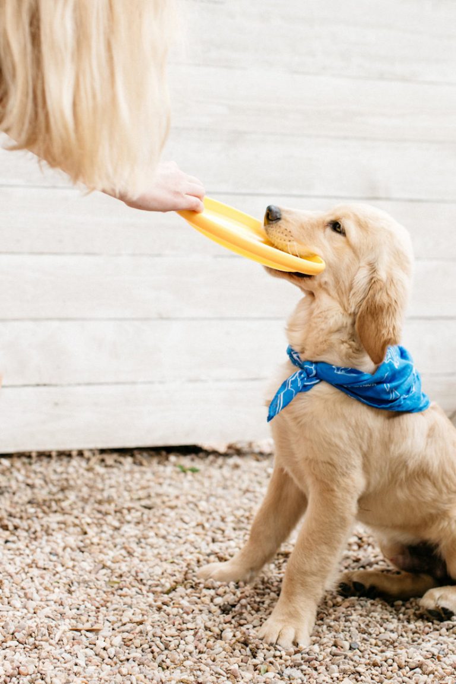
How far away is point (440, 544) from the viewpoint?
7.35 ft

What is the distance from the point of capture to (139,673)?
1.86 metres

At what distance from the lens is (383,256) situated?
207 cm

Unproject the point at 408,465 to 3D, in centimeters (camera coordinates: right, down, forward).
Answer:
(55, 38, 215)

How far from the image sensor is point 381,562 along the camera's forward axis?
8.72ft

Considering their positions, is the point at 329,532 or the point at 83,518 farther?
the point at 83,518

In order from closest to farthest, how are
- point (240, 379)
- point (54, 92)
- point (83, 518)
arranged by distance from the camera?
point (54, 92), point (83, 518), point (240, 379)

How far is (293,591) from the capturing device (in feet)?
6.84

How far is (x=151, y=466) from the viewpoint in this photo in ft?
11.2

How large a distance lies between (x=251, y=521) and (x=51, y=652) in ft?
3.81

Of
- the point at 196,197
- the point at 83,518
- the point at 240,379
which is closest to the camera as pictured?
the point at 196,197

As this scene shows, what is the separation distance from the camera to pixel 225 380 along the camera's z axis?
138 inches

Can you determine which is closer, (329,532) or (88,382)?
(329,532)

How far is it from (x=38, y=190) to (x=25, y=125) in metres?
1.86

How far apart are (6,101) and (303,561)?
1.46 m

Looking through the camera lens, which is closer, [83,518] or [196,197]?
[196,197]

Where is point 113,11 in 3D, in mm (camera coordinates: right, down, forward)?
(-208, -601, 1284)

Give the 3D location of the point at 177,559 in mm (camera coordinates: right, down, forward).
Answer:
(-184, 790, 2562)

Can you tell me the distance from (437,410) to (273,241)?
0.78 meters

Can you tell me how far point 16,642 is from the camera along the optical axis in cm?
194

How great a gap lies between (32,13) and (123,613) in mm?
1680

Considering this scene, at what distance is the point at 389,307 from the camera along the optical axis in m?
1.99

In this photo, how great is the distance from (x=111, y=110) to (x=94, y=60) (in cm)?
9
